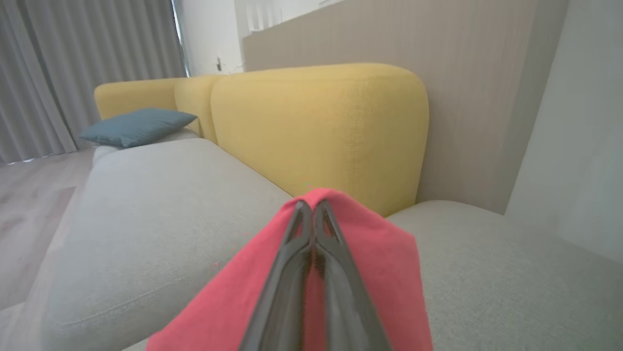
Depth-wise, of point (261, 113) and point (66, 148), the nearer is point (261, 113).
A string stretched from point (71, 81) to point (169, 151) would measure 255 cm.
From point (66, 148) to point (324, 174) it is 337 cm.
Point (164, 56) has a depth from the camera of 282 cm.
